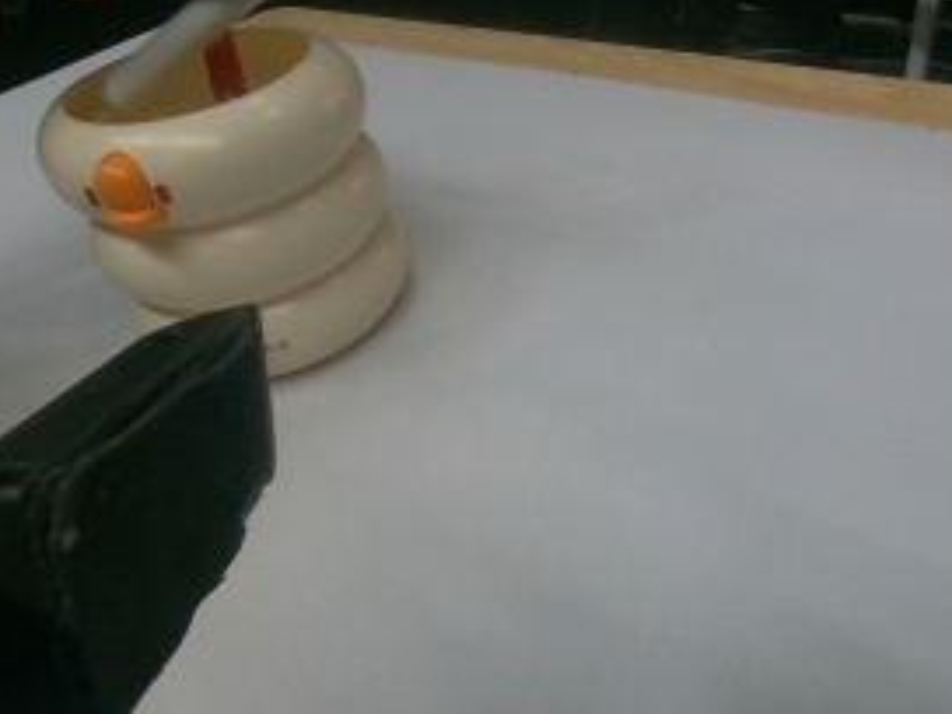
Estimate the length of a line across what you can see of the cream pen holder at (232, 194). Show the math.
Actual size ≈ 9.4 cm
Edges: (97, 254), (378, 158)
Apparent size = √((378 - 97)² + (254 - 158)²) = 297 px
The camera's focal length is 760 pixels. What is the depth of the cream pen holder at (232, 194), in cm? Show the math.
Distance from the camera = focal length · actual size / apparent size = 760 · 9.4 / 297 = 24.1 cm
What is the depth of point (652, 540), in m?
0.206
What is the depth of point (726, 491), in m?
0.216
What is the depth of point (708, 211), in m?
0.326
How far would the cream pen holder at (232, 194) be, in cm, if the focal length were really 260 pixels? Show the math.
Distance from the camera = focal length · actual size / apparent size = 260 · 9.4 / 297 = 8.2 cm
